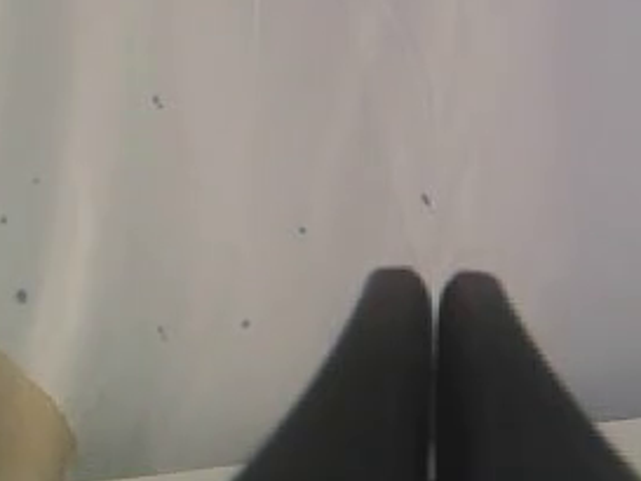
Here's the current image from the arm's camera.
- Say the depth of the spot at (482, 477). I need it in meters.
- 0.081 m
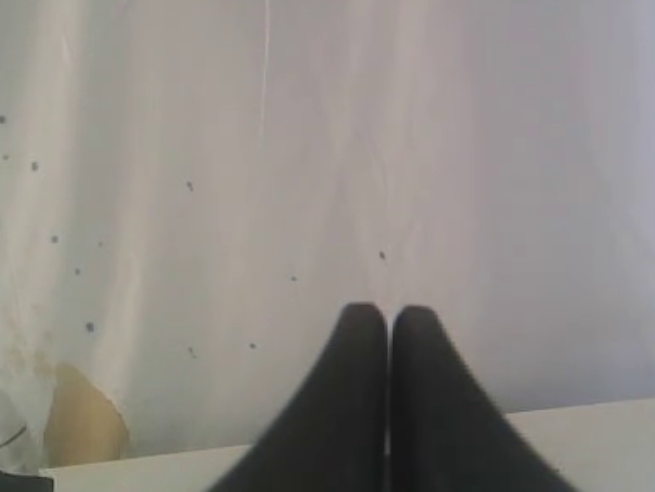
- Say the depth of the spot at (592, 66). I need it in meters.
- 0.728 m
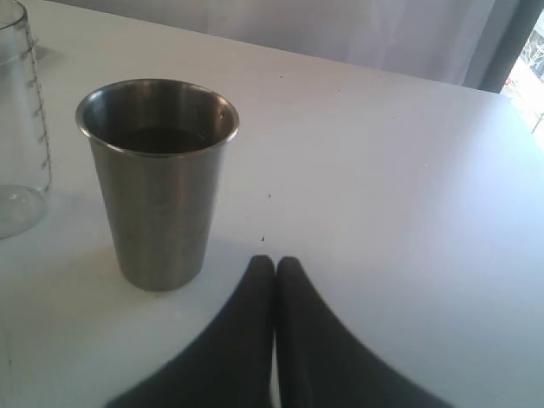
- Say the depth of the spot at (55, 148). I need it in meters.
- 0.406 m
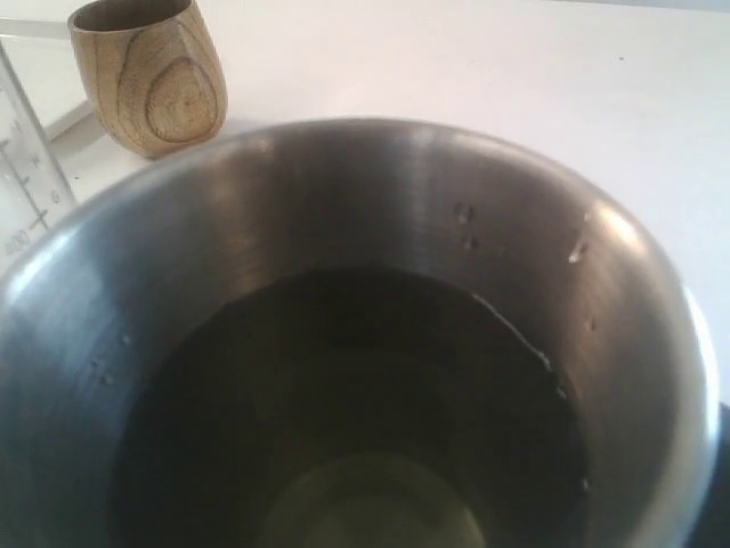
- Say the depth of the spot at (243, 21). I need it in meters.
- 0.523 m
